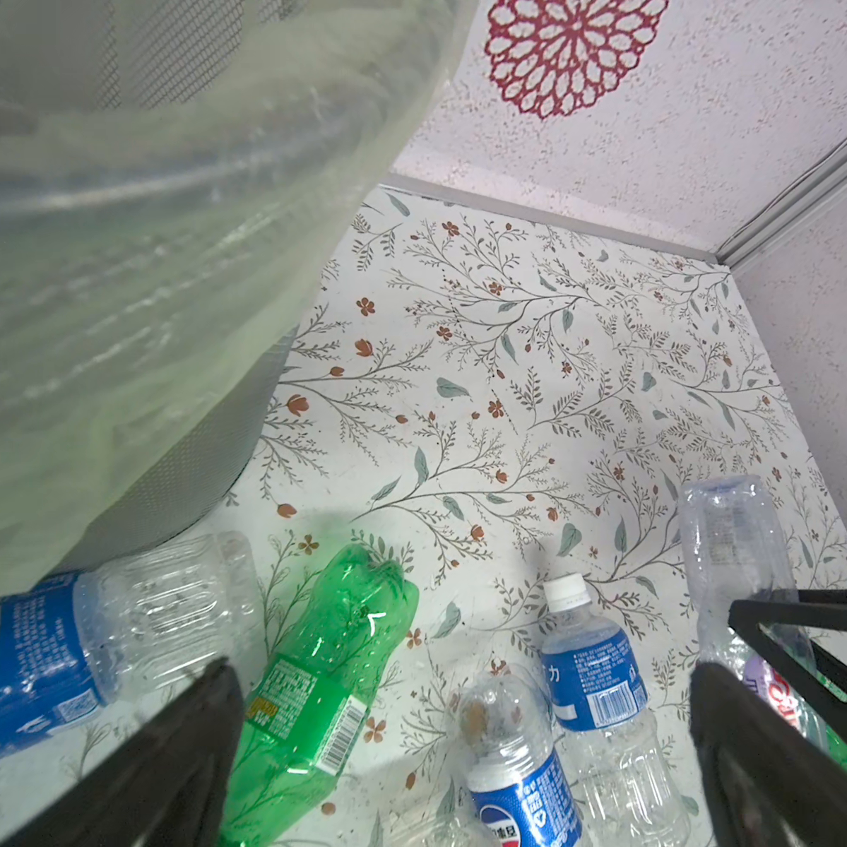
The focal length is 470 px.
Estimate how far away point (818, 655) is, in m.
0.253
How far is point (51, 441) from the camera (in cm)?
8.6
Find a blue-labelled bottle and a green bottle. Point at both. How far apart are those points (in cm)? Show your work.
Blue-labelled bottle: at (613, 754), depth ≈ 29.0 cm
Green bottle: at (311, 699), depth ≈ 23.2 cm
Difference across the image ≈ 17.6 cm
Depth difference = 29.0 - 23.2 = 5.8 cm
Straight-line distance = sqrt(difference across the image^2 + depth difference^2) = sqrt(17.6^2 + 5.8^2) = 18.5 cm
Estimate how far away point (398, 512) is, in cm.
34.8
